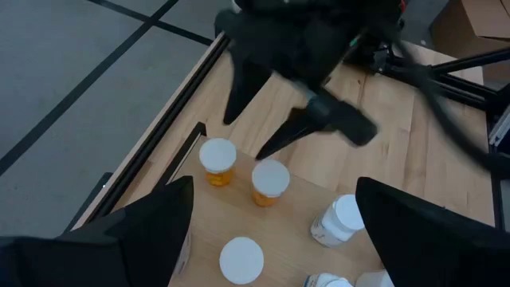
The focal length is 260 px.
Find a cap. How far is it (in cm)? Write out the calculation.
Location: (269, 174)
Endpoints: (255, 167), (285, 187)
Size in the image = √((285 − 255)² + (187 − 167)²) = 36 px
Physical size ≈ 4.4 cm
Depth = focal length × physical size / size in the image = 260 × 4.4 / 36 = 31.8 cm
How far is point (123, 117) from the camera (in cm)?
154.7
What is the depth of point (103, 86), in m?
1.648
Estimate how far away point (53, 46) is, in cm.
177.4
